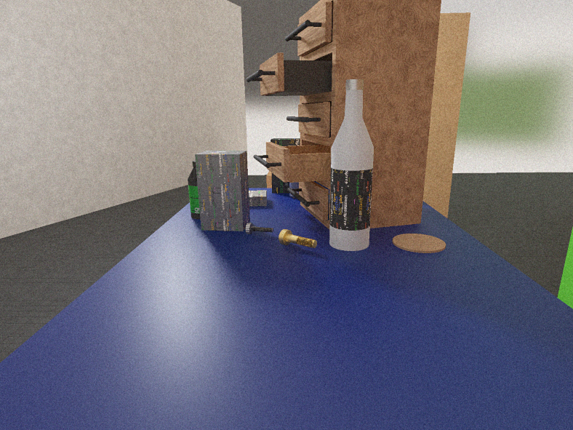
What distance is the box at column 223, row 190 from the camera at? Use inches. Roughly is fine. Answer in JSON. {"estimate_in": 30}
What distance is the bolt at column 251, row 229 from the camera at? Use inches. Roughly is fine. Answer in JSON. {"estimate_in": 30}
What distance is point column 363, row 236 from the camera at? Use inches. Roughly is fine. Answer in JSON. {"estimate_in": 26}
